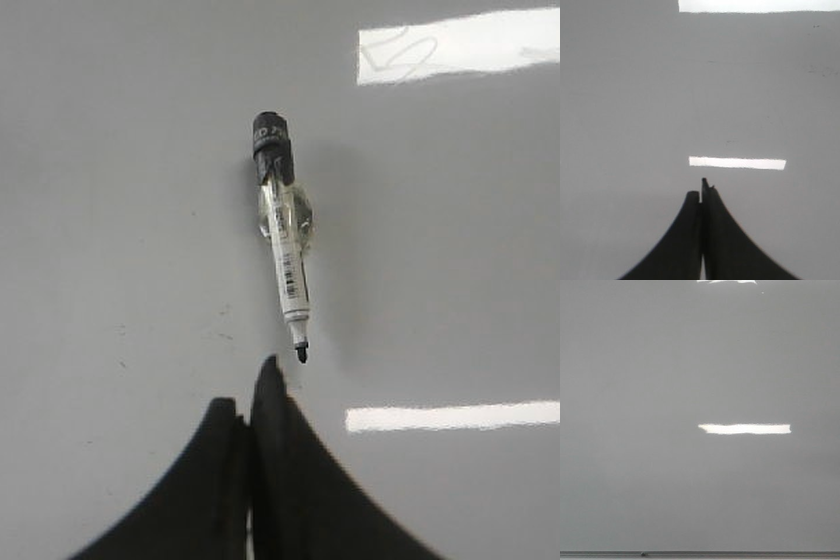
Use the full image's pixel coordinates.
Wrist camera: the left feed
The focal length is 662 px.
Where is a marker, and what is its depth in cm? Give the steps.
Location: (284, 242)
Opposite edges: (270, 112), (306, 361)
Apparent size = √((306 − 270)² + (361 − 112)²) = 252 px
True size ≈ 13.6 cm
Distance from the camera = focal length × true size / apparent size = 662 × 13.6 / 252 = 35.7 cm
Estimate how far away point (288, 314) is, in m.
0.340
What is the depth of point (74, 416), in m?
0.354
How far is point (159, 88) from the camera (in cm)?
40.1
